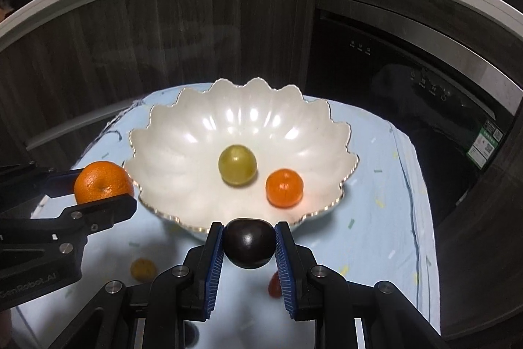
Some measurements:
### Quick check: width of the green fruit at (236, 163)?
4.6cm

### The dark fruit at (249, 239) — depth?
10.6cm

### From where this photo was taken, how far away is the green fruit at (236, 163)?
26.5cm

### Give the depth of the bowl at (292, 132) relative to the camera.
34.2cm

